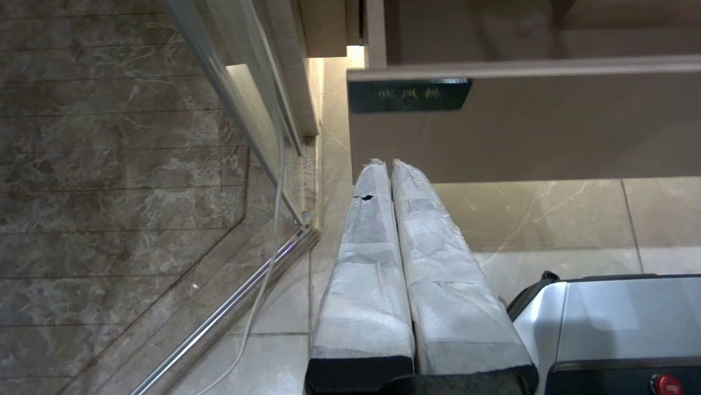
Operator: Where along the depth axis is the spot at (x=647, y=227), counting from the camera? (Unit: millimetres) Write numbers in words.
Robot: seven hundred sixty-five millimetres
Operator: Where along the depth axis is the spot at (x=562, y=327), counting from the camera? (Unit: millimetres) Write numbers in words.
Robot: four hundred seventy-seven millimetres
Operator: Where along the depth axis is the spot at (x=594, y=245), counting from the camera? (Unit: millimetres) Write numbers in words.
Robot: seven hundred fifty-seven millimetres
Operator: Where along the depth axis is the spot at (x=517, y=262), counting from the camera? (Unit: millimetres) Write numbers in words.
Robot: seven hundred fifty-one millimetres
